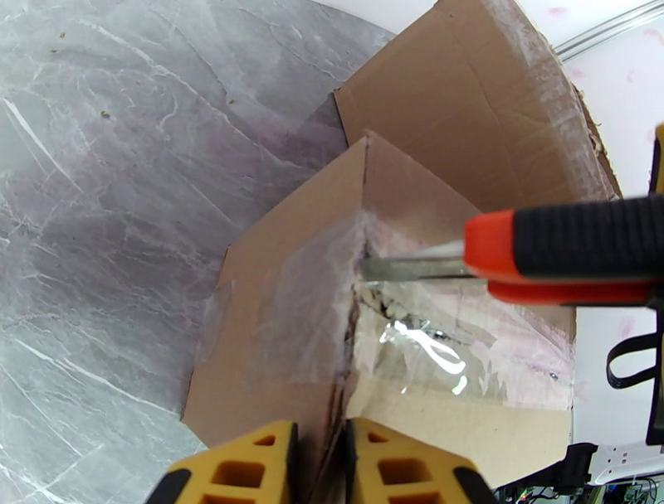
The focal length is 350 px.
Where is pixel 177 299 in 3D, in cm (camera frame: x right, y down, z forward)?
(-10.0, 2.7, 22.2)

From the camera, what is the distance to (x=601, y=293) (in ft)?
0.182

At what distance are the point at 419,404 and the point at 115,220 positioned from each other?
21.7cm

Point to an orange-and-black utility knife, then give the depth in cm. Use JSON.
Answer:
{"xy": [564, 249], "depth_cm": 4.6}

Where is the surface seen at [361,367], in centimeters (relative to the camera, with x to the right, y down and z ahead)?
(1.1, 3.1, 9.6)

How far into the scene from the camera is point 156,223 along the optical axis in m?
0.225

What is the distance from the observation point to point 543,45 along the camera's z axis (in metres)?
0.167

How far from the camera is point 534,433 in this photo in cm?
16.1

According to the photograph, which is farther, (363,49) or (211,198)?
(363,49)

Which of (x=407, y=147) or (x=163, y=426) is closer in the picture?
(x=163, y=426)

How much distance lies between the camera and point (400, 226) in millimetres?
120

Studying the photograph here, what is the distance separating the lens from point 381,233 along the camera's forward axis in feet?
0.374

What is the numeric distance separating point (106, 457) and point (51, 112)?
0.257 m

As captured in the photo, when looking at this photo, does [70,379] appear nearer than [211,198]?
Yes

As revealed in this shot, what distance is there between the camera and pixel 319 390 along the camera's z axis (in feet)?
0.314

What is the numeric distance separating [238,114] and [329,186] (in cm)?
19.6

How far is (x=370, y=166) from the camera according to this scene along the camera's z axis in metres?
0.121

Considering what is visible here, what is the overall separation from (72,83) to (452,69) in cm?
31.6
